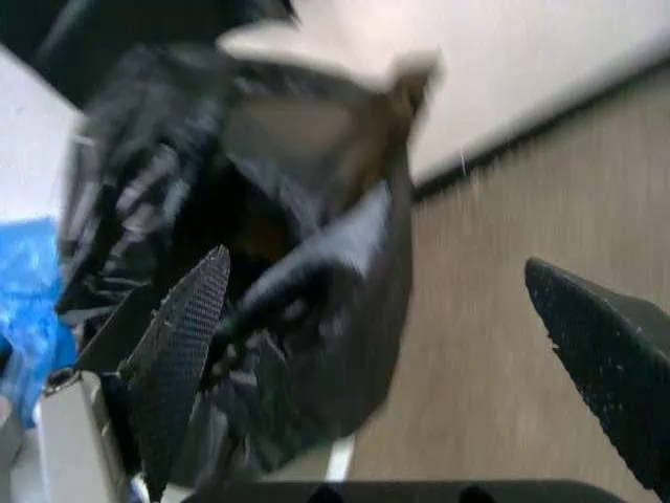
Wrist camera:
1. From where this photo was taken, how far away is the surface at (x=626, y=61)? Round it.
around 50 cm
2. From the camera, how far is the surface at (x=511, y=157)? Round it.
around 60 cm
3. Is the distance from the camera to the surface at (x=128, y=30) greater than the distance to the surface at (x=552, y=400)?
no
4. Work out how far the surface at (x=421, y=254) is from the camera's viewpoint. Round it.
around 64 cm
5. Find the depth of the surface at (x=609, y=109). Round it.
around 54 cm
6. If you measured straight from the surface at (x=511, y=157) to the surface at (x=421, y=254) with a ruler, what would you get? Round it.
around 20 cm
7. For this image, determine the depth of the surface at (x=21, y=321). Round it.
around 60 cm
